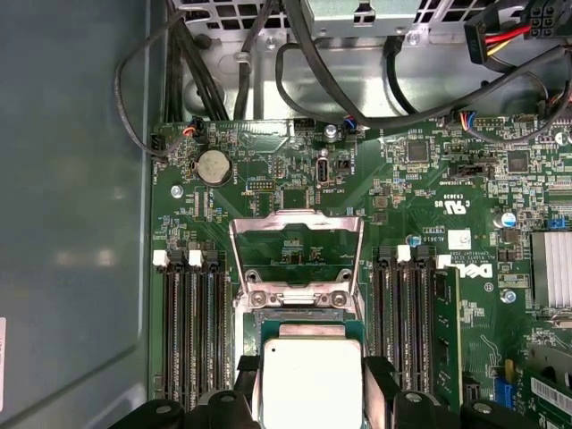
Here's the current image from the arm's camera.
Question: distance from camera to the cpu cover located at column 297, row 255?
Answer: 211 mm

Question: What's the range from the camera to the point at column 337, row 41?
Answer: 233 mm

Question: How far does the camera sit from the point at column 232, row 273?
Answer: 212 mm

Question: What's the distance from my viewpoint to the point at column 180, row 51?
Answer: 236 mm

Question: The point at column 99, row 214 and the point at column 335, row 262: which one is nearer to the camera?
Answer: the point at column 99, row 214

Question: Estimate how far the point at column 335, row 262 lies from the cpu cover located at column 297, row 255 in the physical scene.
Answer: 23 mm

